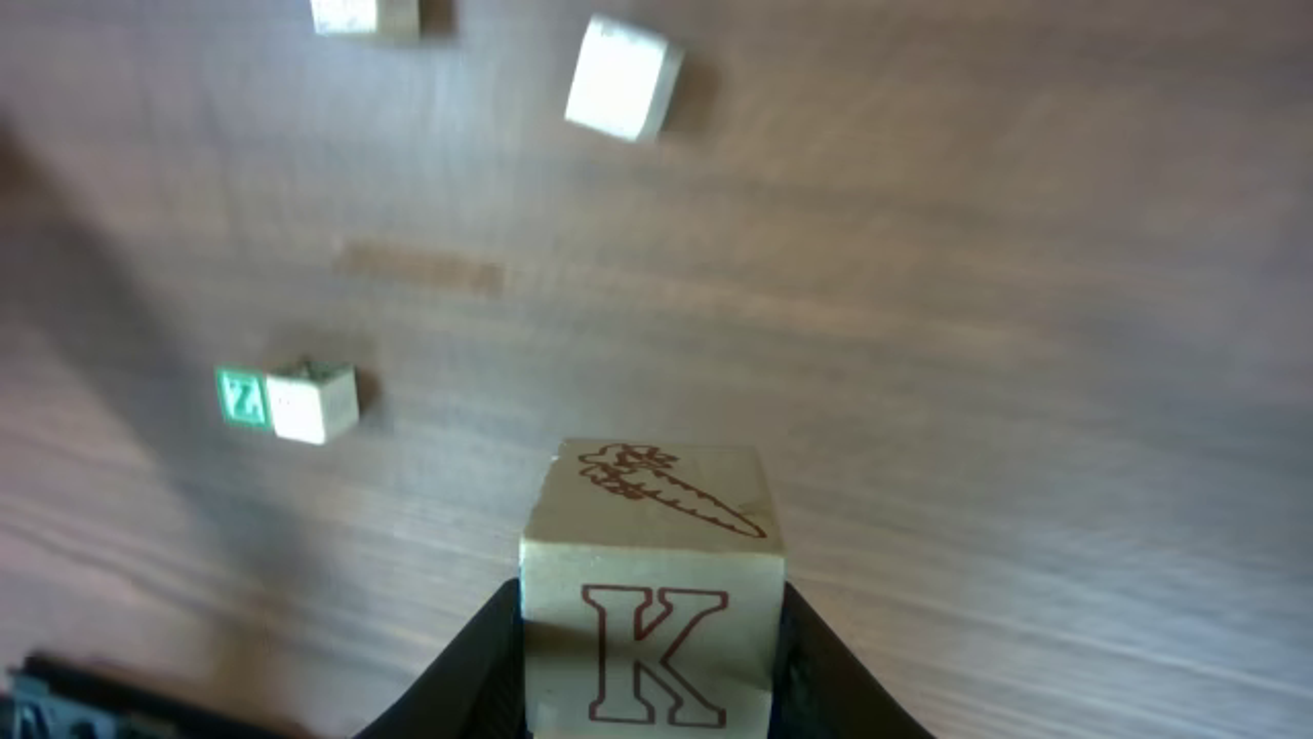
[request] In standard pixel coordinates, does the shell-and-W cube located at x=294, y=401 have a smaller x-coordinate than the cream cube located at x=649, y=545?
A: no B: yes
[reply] B
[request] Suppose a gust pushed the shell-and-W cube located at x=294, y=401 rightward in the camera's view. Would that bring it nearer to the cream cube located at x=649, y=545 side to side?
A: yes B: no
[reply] A
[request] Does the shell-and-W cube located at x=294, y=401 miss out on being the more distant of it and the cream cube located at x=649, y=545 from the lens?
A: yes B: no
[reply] B
